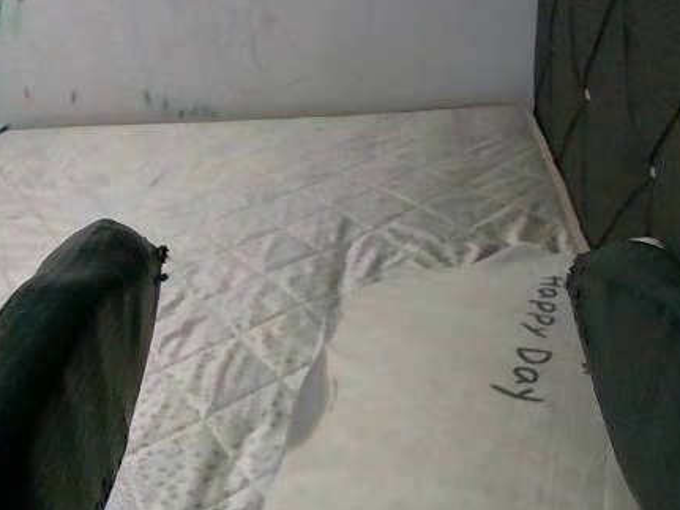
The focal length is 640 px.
<question>distance camera the point at (281,150)
Measure in inches.</question>
<answer>49.5 inches</answer>
<question>Where along the depth axis is the point at (343,468), counting from the camera? Measure in inches.</question>
<answer>16.4 inches</answer>
<question>How far away does the point at (117,392) sit from the point where this was shot? Measure in inches.</question>
<answer>3.3 inches</answer>
<question>Camera-to-point at (366,487) range? Measure in inches.</question>
<answer>15.2 inches</answer>
<question>Say the depth of the point at (393,168). Measure in inches.</question>
<answer>45.1 inches</answer>
<question>is the point at (13,152) nearer to camera compared to the point at (138,204)</question>
<answer>no</answer>
